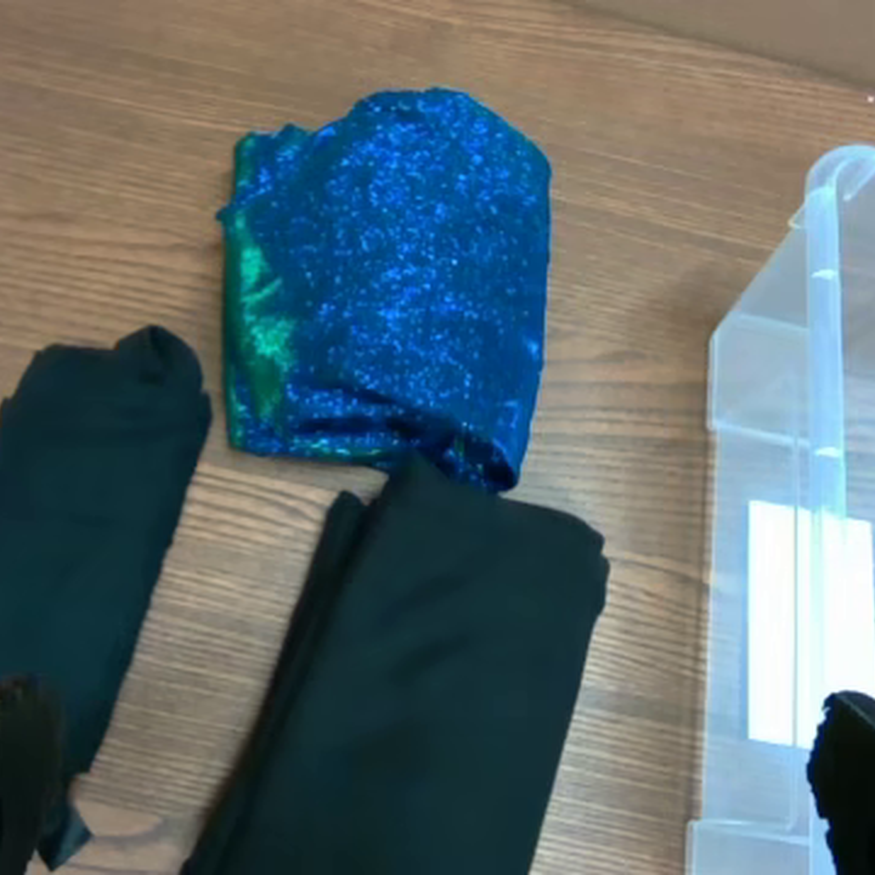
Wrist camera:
Which is nearest the camera out of the black cloth seen at x=394, y=769 and the sparkly blue cloth seen at x=385, y=219? Tell me briefly.

The black cloth, it seems.

Not the length, the width: how wide is the sparkly blue cloth seen at x=385, y=219, in inches? Tell me briefly.

My estimate is 6.3 inches.

How far is the sparkly blue cloth seen at x=385, y=219 from the black cloth seen at x=394, y=769, in inches? Tell me briefly.

~9.7 inches

